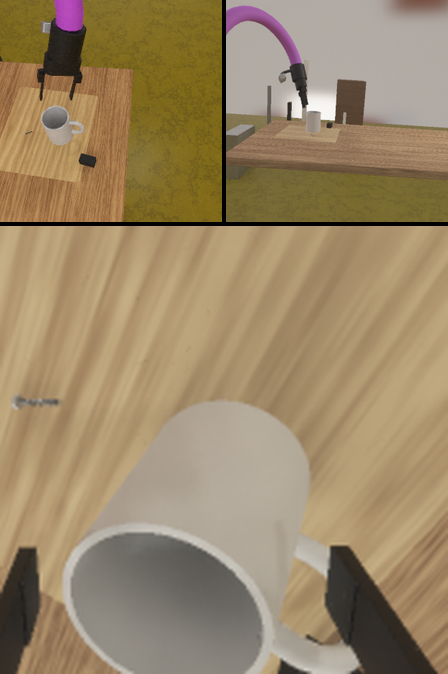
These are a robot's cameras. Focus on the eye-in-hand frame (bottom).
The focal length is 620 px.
1. What's farther from the viewpoint: the surface at 40,473 or the mug located at 179,591?
That's the surface at 40,473.
2. Which of these two is further from the camera: the surface at 313,656, the surface at 29,444?
The surface at 29,444 is the more distant one.
3. Measure how far the surface at 40,473 and the surface at 313,656 are from each other.
roughly 16 cm
4. Compute the depth of the surface at 250,413 in camera coordinates.
That's 25 cm.
